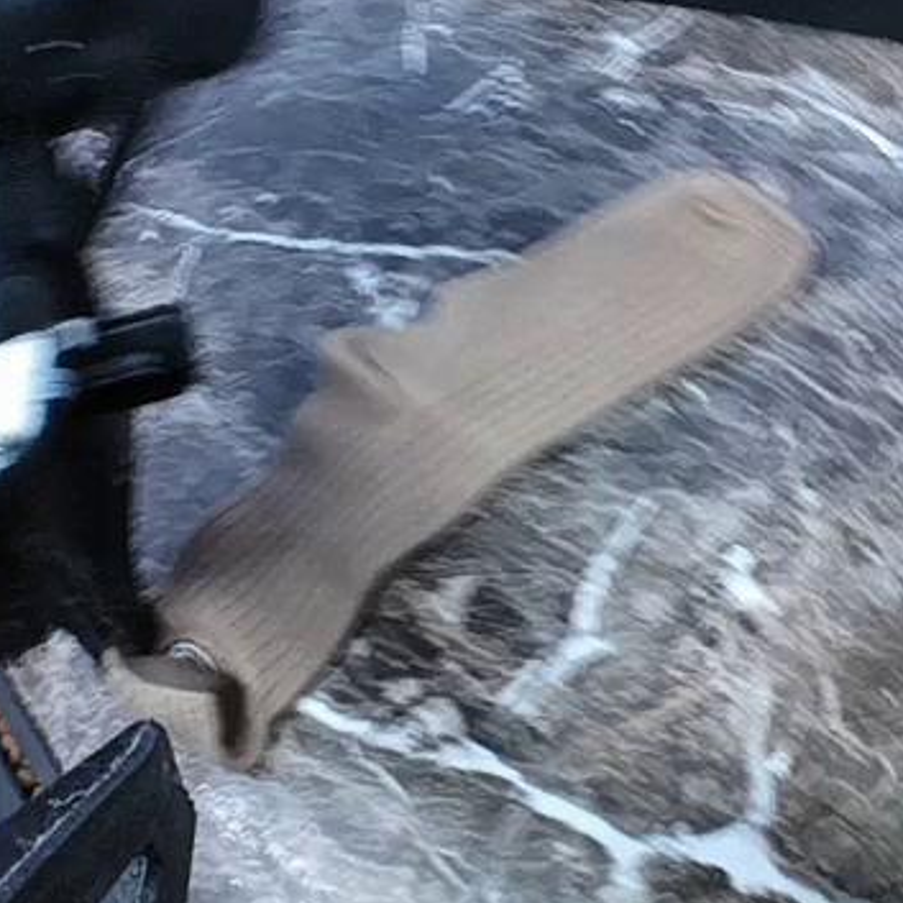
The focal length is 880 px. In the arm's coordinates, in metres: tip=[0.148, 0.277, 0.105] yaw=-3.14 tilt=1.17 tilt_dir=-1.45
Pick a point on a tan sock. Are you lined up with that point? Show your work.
Tan sock: at (425, 408)
Where the gripper would land if it went straight down: (696, 870)
Offset right in the picture ≈ -0.076 m
Offset up in the picture ≈ 0.145 m
Picture right, in the arm's axes = (cos(yaw), sin(yaw)) = (cos(-3.14), sin(-3.14)) = (-1.000, -0.002)
Picture up, in the arm's axes = (-sin(yaw), cos(yaw)) = (0.002, -1.000)
Move = offset right × picture right + offset up × picture up = -0.076 × (-1.000, -0.002) + 0.145 × (0.002, -1.000) = (0.076, -0.145) m
Goal = tip + move = (0.148, 0.277) + (0.076, -0.145) = (0.224, 0.132) m
Length of the move = √(0.076² + (-0.145)²) = 0.164 m
Lined up (within 0.02 m)? 0.164 ≥ 0.02, so no
